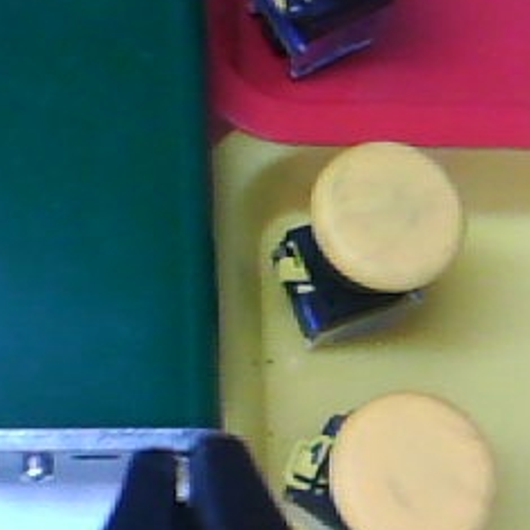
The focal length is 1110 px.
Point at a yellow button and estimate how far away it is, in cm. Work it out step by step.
Position in the image: (411, 467)
Opposite edges: (330, 477), (492, 477)
Span in the image = 492 - 330 = 162 px
Real span ≈ 3.6 cm
Depth = focal length × real span / span in the image = 1110 × 3.6 / 162 = 24.7 cm
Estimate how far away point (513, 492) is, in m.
0.325
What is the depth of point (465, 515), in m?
0.248
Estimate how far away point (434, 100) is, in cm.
36.2
